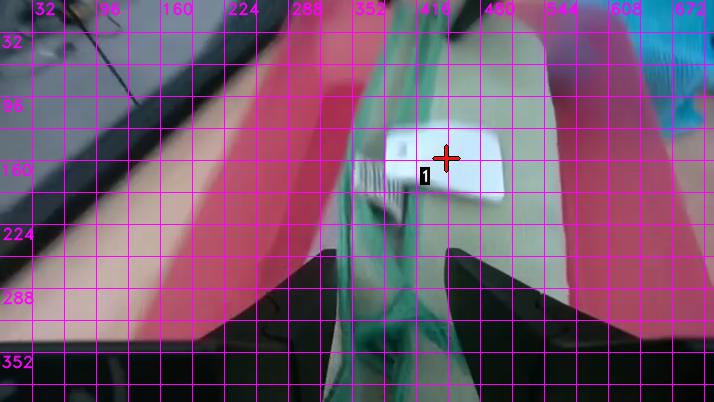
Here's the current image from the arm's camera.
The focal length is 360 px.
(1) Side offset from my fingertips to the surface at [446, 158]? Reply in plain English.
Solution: Close to 2.5 cm right.
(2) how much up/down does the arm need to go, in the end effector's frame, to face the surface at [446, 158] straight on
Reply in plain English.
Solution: Around 2.3 cm up, I think.
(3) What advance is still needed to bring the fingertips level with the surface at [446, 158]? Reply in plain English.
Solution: 4.7 cm ahead.
